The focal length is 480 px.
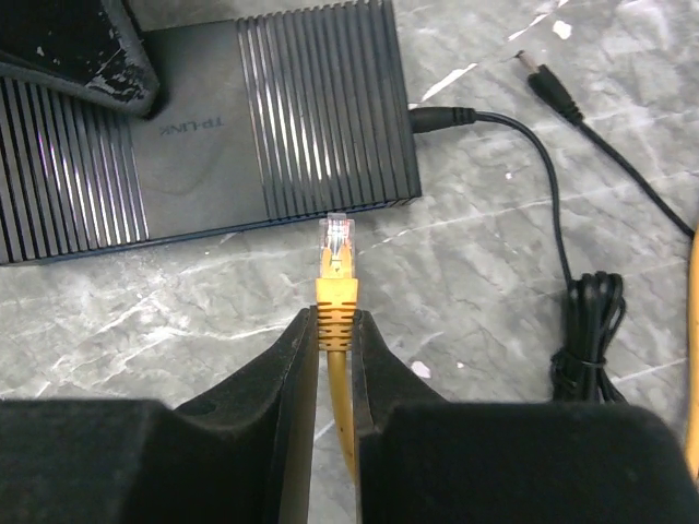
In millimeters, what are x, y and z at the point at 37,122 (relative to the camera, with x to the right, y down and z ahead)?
(-99, -44, 149)

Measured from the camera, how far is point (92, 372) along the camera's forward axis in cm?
17.7

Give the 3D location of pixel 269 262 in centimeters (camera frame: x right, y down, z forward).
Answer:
(-3.0, 0.0, 17.9)

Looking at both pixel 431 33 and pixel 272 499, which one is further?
pixel 431 33

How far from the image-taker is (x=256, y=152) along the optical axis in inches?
6.03

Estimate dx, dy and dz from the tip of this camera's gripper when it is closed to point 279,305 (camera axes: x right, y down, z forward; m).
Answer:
(-0.022, -0.002, 0.030)

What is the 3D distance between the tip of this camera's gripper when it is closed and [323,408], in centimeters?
5.1

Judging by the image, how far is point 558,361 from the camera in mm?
185

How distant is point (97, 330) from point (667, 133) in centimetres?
23.4

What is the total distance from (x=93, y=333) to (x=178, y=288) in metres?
0.036

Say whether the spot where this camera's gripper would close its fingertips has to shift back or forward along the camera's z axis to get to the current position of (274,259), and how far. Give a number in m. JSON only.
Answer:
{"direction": "forward", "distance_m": 0.030}

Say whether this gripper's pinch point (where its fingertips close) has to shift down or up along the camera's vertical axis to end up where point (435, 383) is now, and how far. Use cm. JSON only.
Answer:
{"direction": "down", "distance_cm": 2.9}

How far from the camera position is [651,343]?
0.189 m

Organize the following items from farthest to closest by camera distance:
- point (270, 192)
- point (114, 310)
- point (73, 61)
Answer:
point (114, 310) → point (270, 192) → point (73, 61)

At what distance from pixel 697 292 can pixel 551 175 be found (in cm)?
7.4

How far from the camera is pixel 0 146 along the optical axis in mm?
150

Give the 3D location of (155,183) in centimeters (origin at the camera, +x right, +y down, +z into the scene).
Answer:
(-6.2, -2.5, 15.2)

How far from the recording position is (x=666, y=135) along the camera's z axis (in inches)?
7.31

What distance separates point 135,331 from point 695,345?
0.218m

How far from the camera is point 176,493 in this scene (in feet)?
0.135

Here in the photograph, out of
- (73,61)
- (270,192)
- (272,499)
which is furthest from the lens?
(270,192)

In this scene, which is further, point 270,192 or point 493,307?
point 493,307

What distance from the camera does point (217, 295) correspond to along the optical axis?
0.178 metres

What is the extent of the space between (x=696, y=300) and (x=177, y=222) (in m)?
0.197

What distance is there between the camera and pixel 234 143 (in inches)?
6.01

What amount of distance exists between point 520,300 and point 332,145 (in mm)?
95
